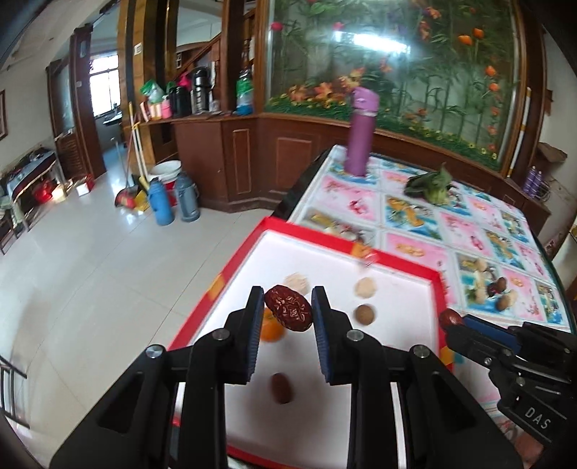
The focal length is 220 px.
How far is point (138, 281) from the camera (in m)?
1.099
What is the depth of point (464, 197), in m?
0.488
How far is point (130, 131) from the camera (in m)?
1.427
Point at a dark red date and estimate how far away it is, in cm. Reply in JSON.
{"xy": [289, 306], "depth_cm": 11.2}
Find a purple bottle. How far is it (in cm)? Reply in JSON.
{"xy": [365, 101], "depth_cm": 40.5}
